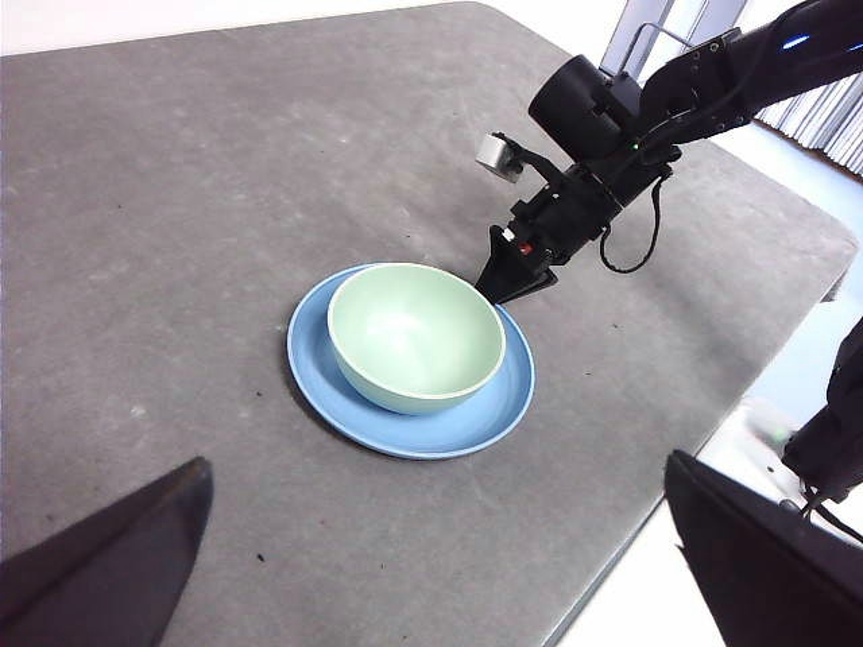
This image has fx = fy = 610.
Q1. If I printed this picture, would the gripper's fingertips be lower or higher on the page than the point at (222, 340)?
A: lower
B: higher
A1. A

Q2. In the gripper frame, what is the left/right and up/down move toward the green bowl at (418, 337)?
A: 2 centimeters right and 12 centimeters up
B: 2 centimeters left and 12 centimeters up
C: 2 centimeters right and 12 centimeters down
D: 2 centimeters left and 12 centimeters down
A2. D

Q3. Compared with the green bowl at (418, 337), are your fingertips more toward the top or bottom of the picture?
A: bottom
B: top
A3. A

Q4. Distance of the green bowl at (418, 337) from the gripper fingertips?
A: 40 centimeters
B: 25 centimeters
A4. A

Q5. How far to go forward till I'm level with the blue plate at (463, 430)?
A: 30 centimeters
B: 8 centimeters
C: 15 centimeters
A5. A

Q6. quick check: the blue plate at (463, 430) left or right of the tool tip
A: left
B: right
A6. B

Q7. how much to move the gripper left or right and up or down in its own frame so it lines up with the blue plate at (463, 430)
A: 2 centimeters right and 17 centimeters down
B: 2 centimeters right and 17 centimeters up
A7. A

